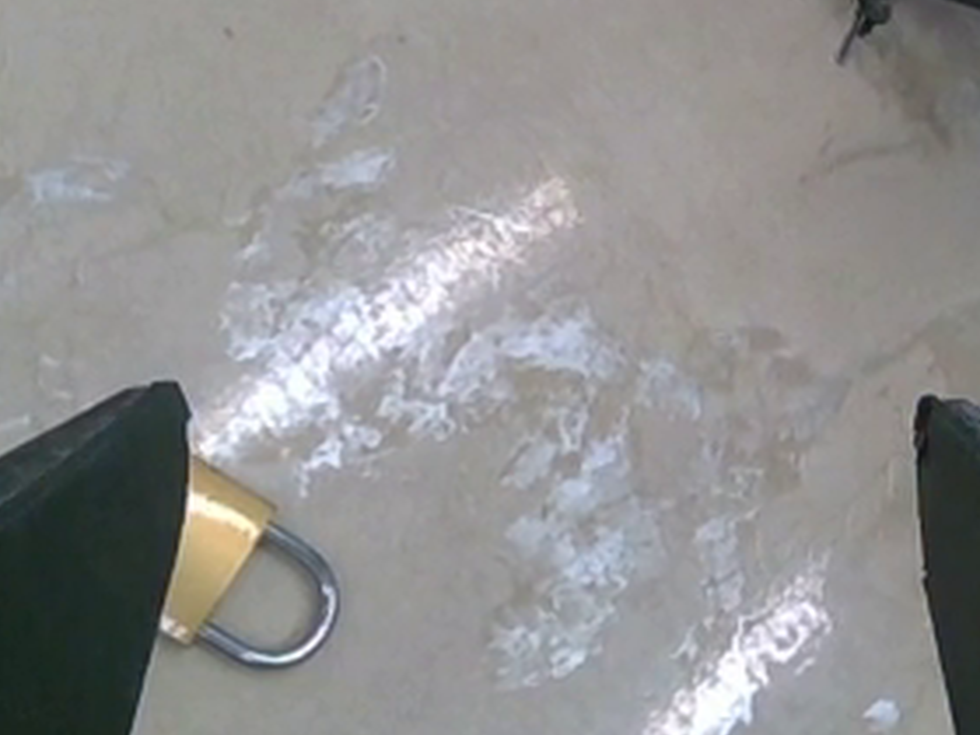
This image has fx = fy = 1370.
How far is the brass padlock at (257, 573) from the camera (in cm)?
31.2
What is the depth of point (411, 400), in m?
0.350
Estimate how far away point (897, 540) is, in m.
0.386
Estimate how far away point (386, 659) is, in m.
0.328
